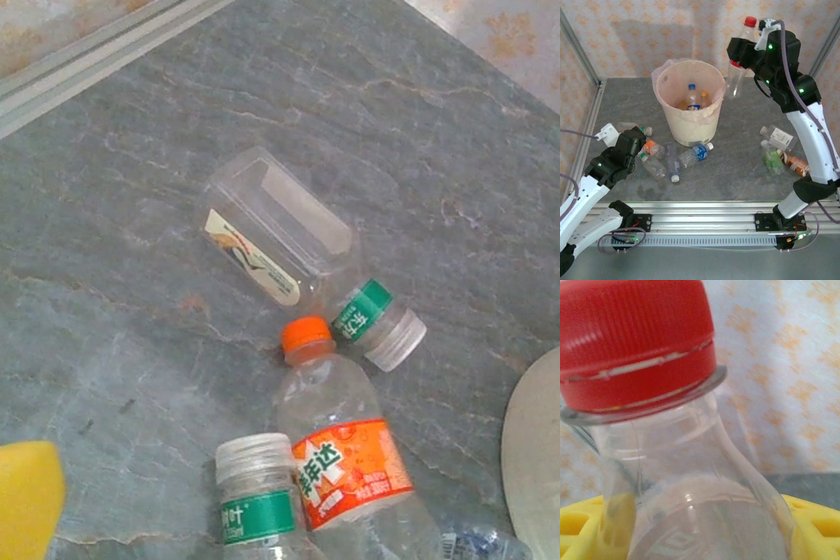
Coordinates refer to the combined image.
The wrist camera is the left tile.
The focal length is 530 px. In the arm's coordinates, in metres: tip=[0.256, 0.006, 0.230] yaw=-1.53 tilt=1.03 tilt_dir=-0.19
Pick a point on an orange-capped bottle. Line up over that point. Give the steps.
Orange-capped bottle: at (340, 452)
Going straight down, the gripper lands at: (173, 531)
Error right in the picture ≈ 0.072 m
Error up in the picture ≈ 0.034 m
Picture right, in the arm's axes = (cos(yaw), sin(yaw)) = (cos(-1.53), sin(-1.53)) = (0.041, -0.999)
Picture up, in the arm's axes = (-sin(yaw), cos(yaw)) = (0.999, 0.041)
Move = error right * picture right + error up * picture up = 0.072 * (0.041, -0.999) + 0.034 * (0.999, 0.041) = (0.037, -0.071) m
Goal = tip + move = (0.256, 0.006) + (0.037, -0.071) = (0.293, -0.065) m
Length of the move = sqrt(0.037^2 + (-0.071)^2) = 0.080 m
Already lined up (within 0.02 m)? 0.080 >= 0.02, so no
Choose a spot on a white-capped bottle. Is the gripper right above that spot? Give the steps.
White-capped bottle: at (256, 508)
Going straight down, the gripper lands at: (173, 531)
Error right in the picture ≈ 0.032 m
Error up in the picture ≈ 0.008 m
Picture right, in the arm's axes = (cos(yaw), sin(yaw)) = (cos(-1.53), sin(-1.53)) = (0.041, -0.999)
Picture up, in the arm's axes = (-sin(yaw), cos(yaw)) = (0.999, 0.041)
Move = error right * picture right + error up * picture up = 0.032 * (0.041, -0.999) + 0.008 * (0.999, 0.041) = (0.009, -0.032) m
Goal = tip + move = (0.256, 0.006) + (0.009, -0.032) = (0.265, -0.026) m
Length of the move = sqrt(0.009^2 + (-0.032)^2) = 0.033 m
Lined up (within 0.02 m)? 0.033 >= 0.02, so no
